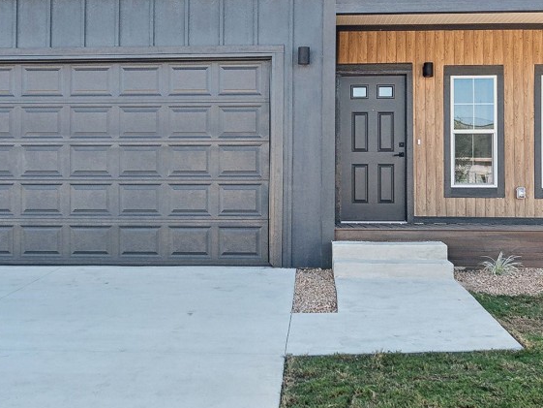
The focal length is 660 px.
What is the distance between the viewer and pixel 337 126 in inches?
355

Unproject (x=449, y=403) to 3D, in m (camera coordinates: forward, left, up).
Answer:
(3.20, -0.85, -0.96)

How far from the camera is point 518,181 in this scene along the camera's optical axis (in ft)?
29.9

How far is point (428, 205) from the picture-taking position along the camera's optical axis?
358 inches

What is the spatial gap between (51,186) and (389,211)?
4459 millimetres

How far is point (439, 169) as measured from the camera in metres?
9.07

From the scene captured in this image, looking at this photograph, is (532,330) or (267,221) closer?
(532,330)

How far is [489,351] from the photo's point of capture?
4138 millimetres

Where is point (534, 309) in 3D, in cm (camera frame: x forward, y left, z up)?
(545, -213, -85)

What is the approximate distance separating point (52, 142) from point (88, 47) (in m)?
1.17

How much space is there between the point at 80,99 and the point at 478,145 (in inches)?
209

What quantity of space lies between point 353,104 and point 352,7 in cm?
178

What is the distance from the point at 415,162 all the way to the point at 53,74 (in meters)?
4.85

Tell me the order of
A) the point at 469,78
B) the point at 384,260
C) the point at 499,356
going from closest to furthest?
the point at 499,356, the point at 384,260, the point at 469,78

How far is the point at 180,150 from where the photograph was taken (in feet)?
24.4

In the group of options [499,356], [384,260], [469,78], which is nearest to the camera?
[499,356]

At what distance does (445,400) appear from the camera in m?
3.24

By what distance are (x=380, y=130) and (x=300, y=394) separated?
244 inches

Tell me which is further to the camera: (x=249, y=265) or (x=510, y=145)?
(x=510, y=145)

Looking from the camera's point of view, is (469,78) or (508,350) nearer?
(508,350)

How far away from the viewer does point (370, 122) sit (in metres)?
9.04

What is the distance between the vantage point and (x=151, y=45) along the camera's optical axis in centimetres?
740

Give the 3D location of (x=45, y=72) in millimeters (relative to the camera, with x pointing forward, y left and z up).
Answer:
(7503, 2637, 1532)
